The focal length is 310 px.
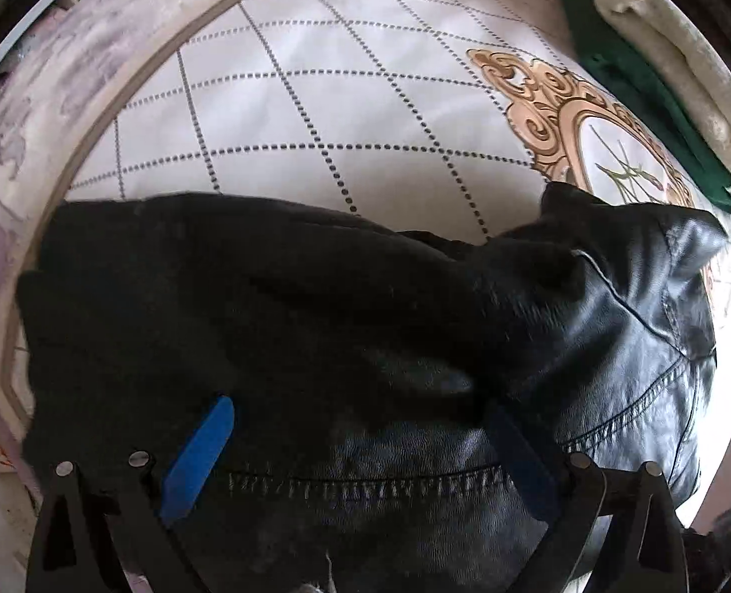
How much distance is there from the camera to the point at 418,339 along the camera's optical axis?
0.339ft

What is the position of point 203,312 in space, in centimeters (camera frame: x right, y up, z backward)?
(-6.1, -0.6, -10.5)

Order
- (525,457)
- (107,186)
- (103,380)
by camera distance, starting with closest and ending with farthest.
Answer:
(525,457)
(103,380)
(107,186)

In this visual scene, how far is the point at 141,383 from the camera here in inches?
3.81

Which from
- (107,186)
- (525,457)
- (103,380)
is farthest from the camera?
(107,186)

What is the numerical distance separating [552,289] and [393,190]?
0.080 m

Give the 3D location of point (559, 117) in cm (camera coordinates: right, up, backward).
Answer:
(13.1, 12.1, -14.9)

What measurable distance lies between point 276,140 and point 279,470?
0.490ft

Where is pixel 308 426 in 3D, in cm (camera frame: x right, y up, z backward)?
(-2.0, -4.6, -10.0)

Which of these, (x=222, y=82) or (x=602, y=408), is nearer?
(x=602, y=408)

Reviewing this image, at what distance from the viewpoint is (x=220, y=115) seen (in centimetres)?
13.8

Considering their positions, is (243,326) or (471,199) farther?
(471,199)

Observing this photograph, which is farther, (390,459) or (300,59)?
(300,59)

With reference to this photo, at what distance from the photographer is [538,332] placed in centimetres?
9.2

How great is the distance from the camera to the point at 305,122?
0.138 metres

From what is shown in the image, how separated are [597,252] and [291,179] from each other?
0.466 feet

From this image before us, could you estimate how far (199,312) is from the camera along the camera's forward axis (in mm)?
105

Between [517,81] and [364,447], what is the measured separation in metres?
0.226

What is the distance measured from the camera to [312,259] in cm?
10.2

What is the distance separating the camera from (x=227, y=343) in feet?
0.343

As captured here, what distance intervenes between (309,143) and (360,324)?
0.095 meters

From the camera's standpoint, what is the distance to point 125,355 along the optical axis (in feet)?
0.322

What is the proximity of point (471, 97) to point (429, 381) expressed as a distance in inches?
6.10
